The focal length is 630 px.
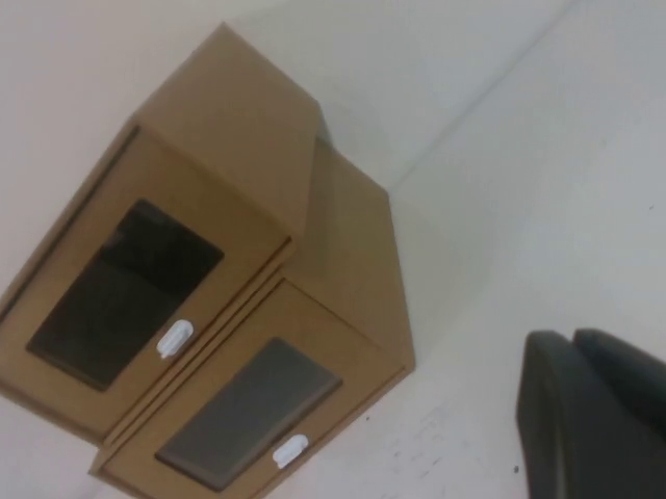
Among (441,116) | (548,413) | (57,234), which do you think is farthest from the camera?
(441,116)

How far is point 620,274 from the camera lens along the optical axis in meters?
0.40

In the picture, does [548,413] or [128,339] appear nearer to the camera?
[548,413]

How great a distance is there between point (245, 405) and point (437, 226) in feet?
0.90

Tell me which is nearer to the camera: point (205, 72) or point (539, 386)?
point (539, 386)

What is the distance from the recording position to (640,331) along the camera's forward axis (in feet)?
1.19

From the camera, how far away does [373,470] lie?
19.47 inches

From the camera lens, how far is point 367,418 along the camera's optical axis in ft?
1.80

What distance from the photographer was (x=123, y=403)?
0.56 meters

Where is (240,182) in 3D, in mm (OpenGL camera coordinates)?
(-64, 57, -481)

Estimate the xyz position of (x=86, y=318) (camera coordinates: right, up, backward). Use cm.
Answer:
(-19.1, -5.0, -50.7)

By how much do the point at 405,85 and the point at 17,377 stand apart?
20.52 inches

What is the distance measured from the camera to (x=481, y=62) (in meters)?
0.75

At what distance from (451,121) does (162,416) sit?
485mm

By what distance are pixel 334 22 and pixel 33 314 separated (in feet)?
1.48

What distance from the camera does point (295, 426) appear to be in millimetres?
574

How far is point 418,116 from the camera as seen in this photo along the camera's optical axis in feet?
2.56

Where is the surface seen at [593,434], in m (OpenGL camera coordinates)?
(0.028, -0.018, -0.066)

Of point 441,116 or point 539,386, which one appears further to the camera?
point 441,116

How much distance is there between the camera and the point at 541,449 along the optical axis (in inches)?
2.63

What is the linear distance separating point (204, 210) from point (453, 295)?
23.1 cm

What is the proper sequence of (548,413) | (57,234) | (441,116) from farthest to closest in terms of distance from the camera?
(441,116)
(57,234)
(548,413)

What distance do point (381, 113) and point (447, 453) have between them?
462 millimetres
